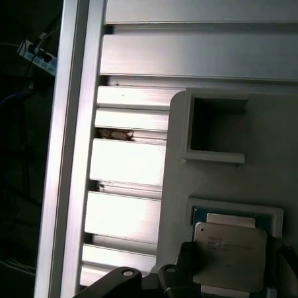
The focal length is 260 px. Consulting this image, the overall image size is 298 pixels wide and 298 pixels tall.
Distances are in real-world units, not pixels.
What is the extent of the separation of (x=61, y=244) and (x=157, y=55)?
15.5cm

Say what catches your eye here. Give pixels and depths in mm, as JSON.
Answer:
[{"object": "cpu", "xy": [229, 258], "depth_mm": 143}]

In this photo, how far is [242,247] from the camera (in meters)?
0.143

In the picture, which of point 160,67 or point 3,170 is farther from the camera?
point 3,170

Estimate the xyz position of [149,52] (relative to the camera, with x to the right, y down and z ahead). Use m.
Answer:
(0.001, -0.069, 0.191)

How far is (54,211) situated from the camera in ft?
0.634

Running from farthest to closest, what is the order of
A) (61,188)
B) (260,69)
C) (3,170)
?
(3,170) > (61,188) > (260,69)

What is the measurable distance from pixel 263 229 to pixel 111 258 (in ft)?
0.342

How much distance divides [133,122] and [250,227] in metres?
0.103

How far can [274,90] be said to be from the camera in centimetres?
16.7

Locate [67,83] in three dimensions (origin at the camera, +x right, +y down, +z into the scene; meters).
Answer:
(-0.060, -0.048, 0.197)

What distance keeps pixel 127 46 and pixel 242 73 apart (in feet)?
0.278

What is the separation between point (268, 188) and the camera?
154mm

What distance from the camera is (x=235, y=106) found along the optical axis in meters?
0.149

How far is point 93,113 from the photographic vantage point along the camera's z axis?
0.638 feet

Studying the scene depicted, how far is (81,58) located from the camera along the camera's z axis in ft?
0.656

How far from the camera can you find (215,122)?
0.166 m

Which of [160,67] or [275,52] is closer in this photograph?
[275,52]
